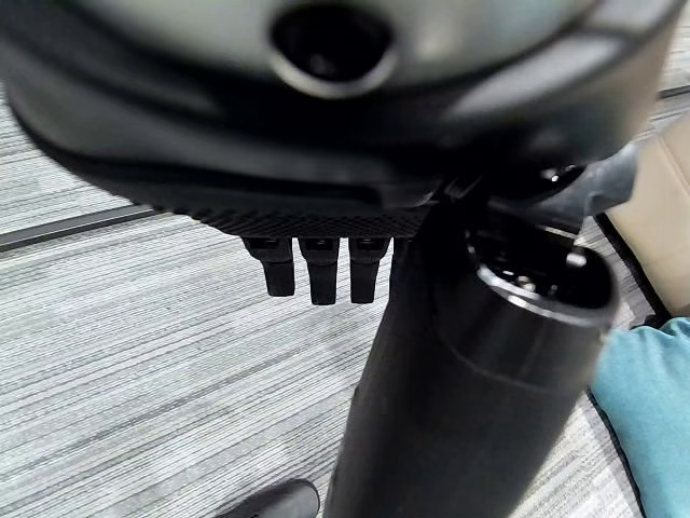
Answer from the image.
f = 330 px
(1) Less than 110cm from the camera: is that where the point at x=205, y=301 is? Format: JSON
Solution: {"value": true}
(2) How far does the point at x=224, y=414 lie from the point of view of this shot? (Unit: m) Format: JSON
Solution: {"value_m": 0.54}
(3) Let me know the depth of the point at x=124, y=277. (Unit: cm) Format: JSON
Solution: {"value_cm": 56}
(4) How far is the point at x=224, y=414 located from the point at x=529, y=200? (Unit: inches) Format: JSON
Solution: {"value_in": 24}
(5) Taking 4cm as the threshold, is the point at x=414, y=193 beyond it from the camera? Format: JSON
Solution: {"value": true}
